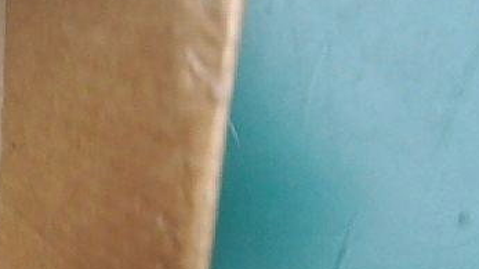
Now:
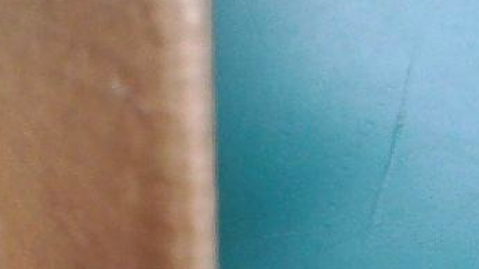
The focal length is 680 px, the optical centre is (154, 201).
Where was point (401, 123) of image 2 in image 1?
[344, 252]
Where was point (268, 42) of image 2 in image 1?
[256, 179]
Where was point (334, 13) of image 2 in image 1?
[305, 167]
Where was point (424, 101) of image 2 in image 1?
[363, 239]
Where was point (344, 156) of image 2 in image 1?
out of view
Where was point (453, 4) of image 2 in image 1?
[389, 175]
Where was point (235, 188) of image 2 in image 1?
out of view
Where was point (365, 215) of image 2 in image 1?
out of view
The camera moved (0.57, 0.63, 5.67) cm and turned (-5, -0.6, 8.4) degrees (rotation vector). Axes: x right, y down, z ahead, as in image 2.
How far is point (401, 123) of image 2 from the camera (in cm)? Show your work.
Same point in image 1: (344, 252)
Lens distortion: small
Without the rotation = (344, 252) rotated by (5, 0.6, -8.4) degrees = (353, 164)
Shift in x = 353 - 401 = -48 px
Pixels from centre = 353 - 154 = 199 px
Depth = (focal length * move right - pixels from centre * move ahead) / shift = (680 * 0.57 - 199 * 5.67) / (-48) = (387.6 - 1128.33) / (-48) = -740.73 / (-48) = 15.4 cm
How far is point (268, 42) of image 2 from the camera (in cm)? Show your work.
Same point in image 1: (256, 179)
Lens distortion: small
Without the rotation = (256, 179) rotated by (5, 0.6, -8.4) degrees = (255, 104)
Shift in y = 104 - 42 = 62 px
Pixels from centre = 104 - 201 = -97 px
Depth = (focal length * move down - pixels from centre * move ahead) / shift = (680 * 0.63 - (-97) * 5.67) / 62 = (428.4 - (-549.99)) / 62 = 978.39 / 62 = 15.8 cm
